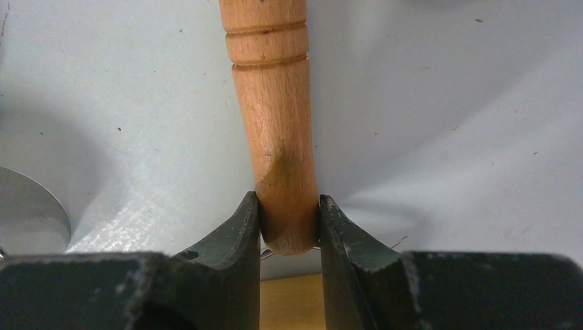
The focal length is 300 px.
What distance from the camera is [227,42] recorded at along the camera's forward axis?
9.6 cm

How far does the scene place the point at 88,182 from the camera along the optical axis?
0.464ft

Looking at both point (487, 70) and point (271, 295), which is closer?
point (487, 70)

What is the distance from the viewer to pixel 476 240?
0.18 m

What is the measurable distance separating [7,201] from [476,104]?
22.4cm

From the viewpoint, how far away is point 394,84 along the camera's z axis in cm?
13.2

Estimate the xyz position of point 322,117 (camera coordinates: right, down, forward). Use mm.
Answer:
(13, -22, 136)

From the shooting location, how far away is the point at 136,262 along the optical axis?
3.4 centimetres

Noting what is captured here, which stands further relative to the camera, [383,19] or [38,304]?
[383,19]

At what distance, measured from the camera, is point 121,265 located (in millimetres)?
33

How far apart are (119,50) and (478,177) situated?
0.18 meters

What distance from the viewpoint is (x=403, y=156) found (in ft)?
0.49

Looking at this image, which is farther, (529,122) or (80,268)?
(529,122)

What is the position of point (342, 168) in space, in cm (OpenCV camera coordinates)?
(2.4, 0.1, 15.0)

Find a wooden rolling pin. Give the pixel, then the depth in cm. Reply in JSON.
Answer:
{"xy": [275, 124], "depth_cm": 10.4}

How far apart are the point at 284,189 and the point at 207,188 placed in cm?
5.0

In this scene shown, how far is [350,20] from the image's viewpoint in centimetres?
11.8

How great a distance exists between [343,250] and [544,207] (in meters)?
0.17
